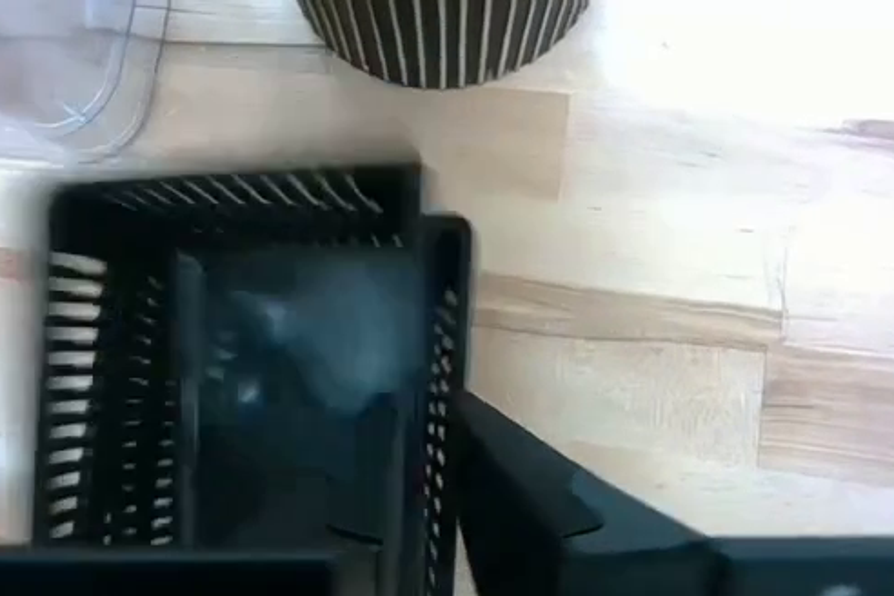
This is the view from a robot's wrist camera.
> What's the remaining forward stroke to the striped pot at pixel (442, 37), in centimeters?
12.4
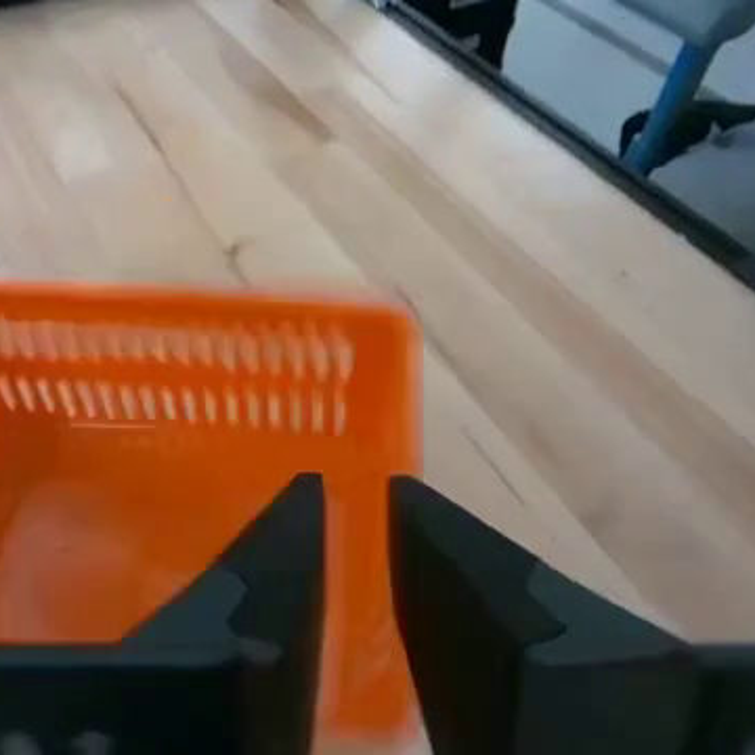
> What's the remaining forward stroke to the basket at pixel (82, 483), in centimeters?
10.3
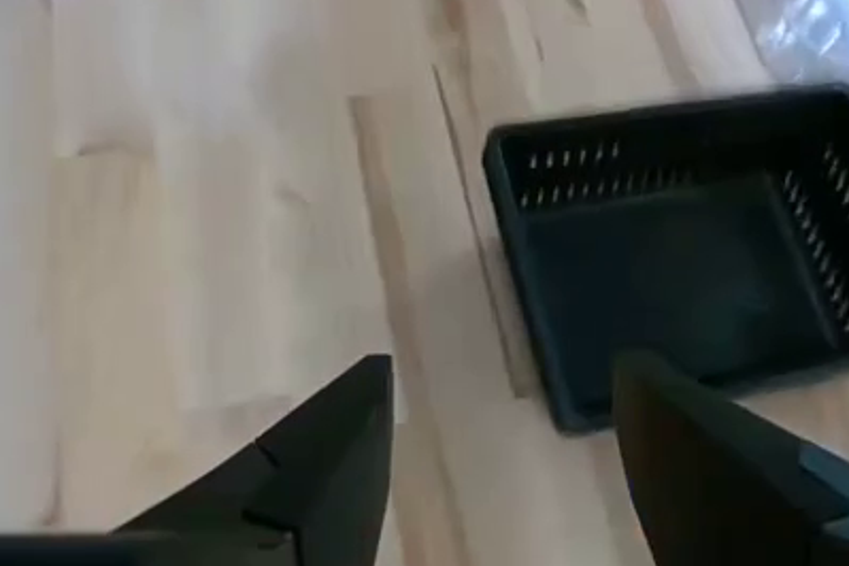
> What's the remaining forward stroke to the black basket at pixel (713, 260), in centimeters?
18.6
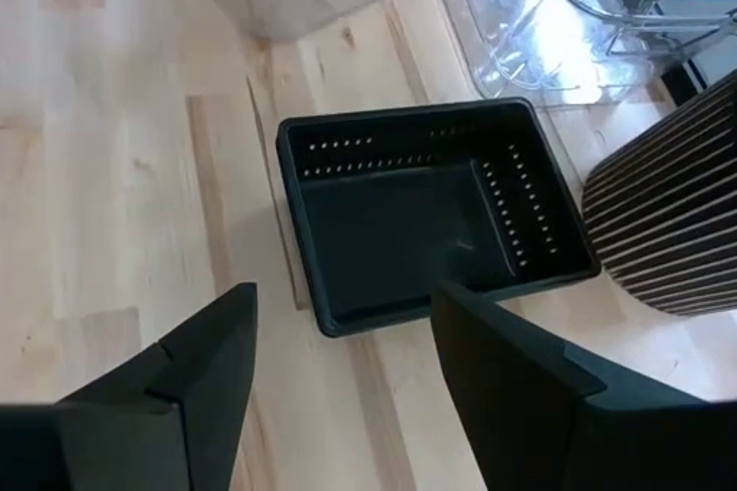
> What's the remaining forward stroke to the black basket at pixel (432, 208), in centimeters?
18.9
